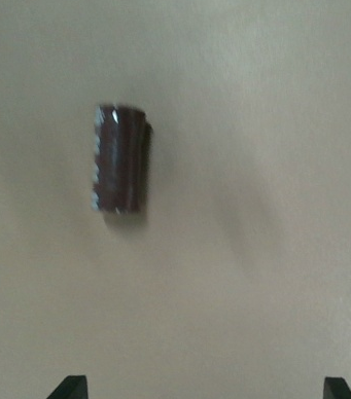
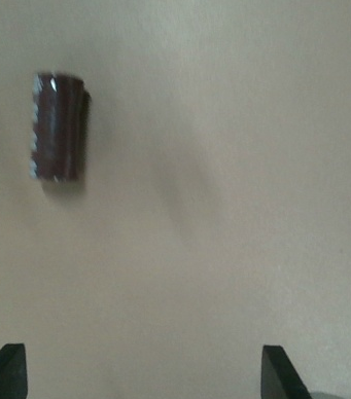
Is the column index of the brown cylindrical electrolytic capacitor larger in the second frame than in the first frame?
no
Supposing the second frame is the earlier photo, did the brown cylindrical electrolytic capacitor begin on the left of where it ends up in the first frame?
yes
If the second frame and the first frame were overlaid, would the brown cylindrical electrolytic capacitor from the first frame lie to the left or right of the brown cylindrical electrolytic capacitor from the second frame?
right
